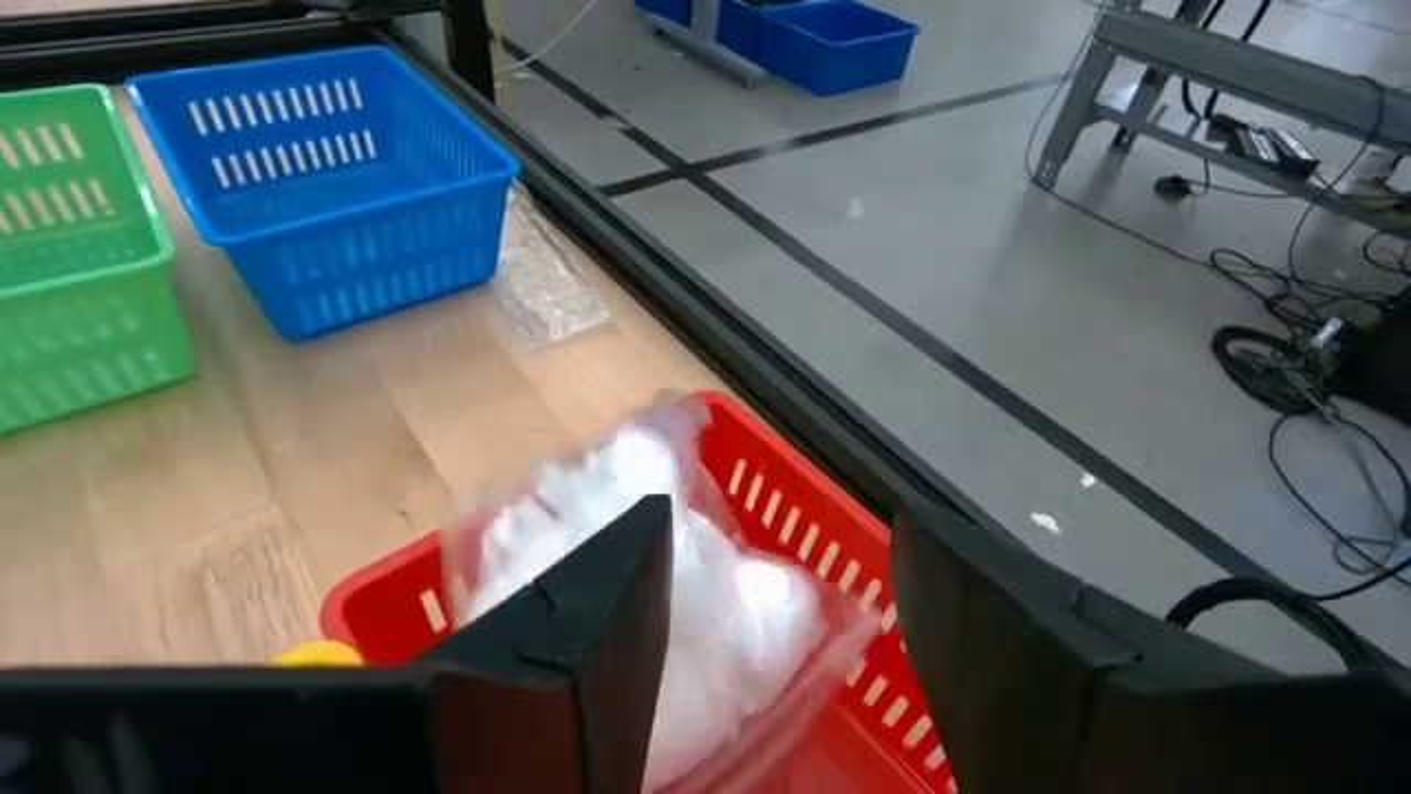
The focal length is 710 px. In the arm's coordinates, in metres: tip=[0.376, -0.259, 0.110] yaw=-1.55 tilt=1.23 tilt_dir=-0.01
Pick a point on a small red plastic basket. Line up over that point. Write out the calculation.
Small red plastic basket: at (869, 750)
Spot straight below the gripper: (727, 742)
Gap right in the picture ≈ 0.042 m
Gap up in the picture ≈ 0.012 m
Picture right, in the arm's axes = (cos(yaw), sin(yaw)) = (cos(-1.55), sin(-1.55)) = (0.021, -1.000)
Picture up, in the arm's axes = (-sin(yaw), cos(yaw)) = (1.000, 0.021)
Move = gap right × picture right + gap up × picture up = 0.042 × (0.021, -1.000) + 0.012 × (1.000, 0.021) = (0.013, -0.042) m
New position = tip + move = (0.376, -0.259) + (0.013, -0.042) = (0.389, -0.301) m
Distance to move = √(0.013² + (-0.042)²) = 0.044 m
Lined up before the move (within 0.02 m)? 0.044 ≥ 0.02, so no
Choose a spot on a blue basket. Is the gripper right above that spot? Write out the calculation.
Blue basket: at (340, 175)
Spot straight below the gripper: (727, 742)
Gap right in the picture ≈ -0.196 m
Gap up in the picture ≈ 0.284 m
Picture right, in the arm's axes = (cos(yaw), sin(yaw)) = (cos(-1.55), sin(-1.55)) = (0.021, -1.000)
Picture up, in the arm's axes = (-sin(yaw), cos(yaw)) = (1.000, 0.021)
Move = gap right × picture right + gap up × picture up = -0.196 × (0.021, -1.000) + 0.284 × (1.000, 0.021) = (0.280, 0.202) m
New position = tip + move = (0.376, -0.259) + (0.280, 0.202) = (0.656, -0.057) m
Distance to move = √(0.280² + 0.202²) = 0.345 m
Lined up (within 0.02 m)? 0.345 ≥ 0.02, so no
